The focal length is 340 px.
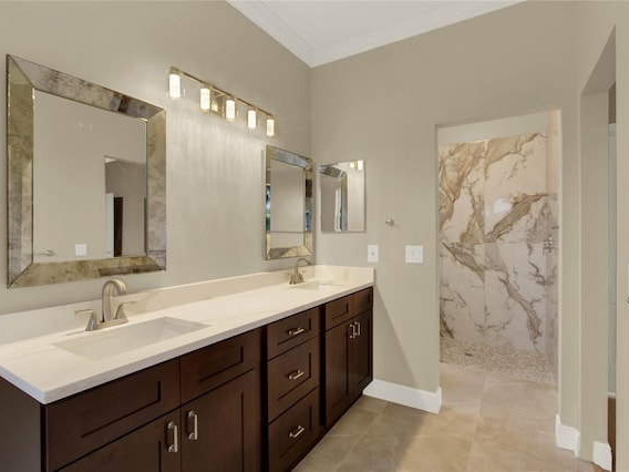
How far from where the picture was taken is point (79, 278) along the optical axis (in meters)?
1.41

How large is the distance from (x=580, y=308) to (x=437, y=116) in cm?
149

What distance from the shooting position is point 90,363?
39.5 inches

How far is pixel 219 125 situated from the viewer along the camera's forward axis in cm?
207

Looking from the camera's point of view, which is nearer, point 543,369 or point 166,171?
point 166,171

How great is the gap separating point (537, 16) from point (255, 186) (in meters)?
2.09

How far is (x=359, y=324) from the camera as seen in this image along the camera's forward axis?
2.43m

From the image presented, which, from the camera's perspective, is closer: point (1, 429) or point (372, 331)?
point (1, 429)

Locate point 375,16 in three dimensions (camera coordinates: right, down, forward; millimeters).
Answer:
(440, -1574, 2406)

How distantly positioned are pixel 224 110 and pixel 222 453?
1809 mm

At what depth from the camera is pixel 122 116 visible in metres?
1.57

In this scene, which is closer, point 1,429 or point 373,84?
point 1,429

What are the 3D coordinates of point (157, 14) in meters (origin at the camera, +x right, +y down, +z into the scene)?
(-0.80, -1.12, 1.71)

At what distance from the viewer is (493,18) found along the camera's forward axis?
2.23 metres

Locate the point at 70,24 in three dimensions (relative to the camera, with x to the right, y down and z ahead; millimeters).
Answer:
(-1010, -872, 1389)

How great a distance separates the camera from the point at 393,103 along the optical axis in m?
2.57

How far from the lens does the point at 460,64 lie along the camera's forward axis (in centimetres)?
234

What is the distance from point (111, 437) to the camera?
982 mm

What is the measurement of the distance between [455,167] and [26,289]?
4067 millimetres

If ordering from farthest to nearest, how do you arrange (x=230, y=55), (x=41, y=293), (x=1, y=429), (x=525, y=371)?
(x=525, y=371), (x=230, y=55), (x=41, y=293), (x=1, y=429)

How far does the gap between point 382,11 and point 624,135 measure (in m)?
1.86

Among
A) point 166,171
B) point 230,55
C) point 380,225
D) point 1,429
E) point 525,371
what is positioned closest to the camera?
point 1,429

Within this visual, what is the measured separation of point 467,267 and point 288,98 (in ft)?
9.28
